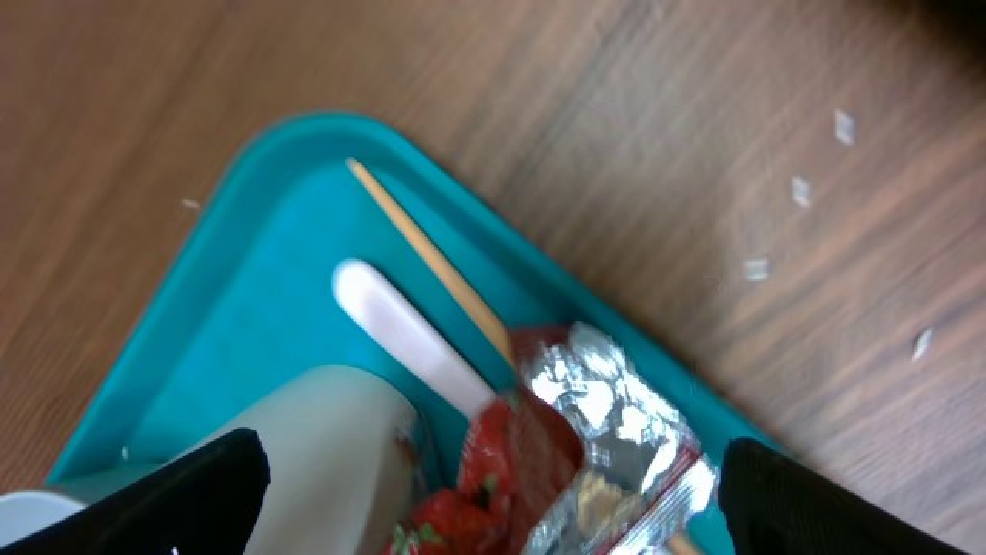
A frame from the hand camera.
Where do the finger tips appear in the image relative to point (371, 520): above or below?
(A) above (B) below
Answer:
(A)
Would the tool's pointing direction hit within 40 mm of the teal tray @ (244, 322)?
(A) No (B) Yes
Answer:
(A)
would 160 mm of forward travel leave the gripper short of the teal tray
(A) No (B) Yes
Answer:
(A)
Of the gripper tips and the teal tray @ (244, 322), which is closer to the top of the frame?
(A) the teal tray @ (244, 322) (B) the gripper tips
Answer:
(A)
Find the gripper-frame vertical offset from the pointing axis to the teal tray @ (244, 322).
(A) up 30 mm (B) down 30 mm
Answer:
(B)
